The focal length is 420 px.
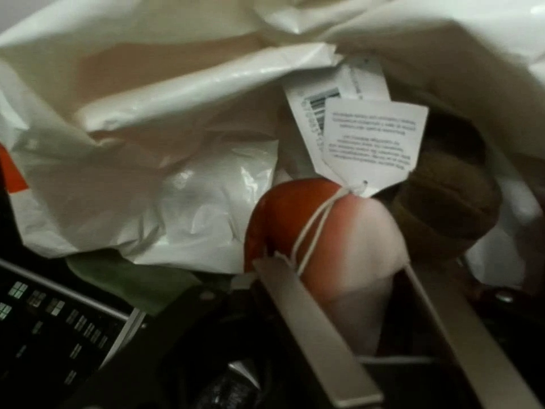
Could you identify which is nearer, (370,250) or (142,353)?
(142,353)

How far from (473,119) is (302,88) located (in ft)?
0.19

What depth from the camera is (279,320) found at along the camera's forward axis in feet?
0.31

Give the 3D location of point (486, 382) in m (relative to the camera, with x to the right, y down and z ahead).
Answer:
(0.041, 0.034, 0.083)

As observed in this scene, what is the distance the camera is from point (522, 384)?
7.7cm

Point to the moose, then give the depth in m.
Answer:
(447, 198), 0.128 m

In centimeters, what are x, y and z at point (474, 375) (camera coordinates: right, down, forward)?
(4.0, 3.4, 8.4)

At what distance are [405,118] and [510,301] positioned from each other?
0.199 ft

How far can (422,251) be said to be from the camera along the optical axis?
0.14 m

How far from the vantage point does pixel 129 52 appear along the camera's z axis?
0.433ft

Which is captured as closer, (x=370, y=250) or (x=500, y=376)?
(x=500, y=376)

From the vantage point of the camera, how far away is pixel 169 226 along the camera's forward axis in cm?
19.8

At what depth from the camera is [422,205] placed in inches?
5.17

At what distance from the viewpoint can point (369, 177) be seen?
0.13 metres

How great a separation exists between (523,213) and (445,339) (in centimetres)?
10.4

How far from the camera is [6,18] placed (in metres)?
0.24

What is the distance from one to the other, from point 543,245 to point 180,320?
0.15 meters

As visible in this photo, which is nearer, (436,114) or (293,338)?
(293,338)
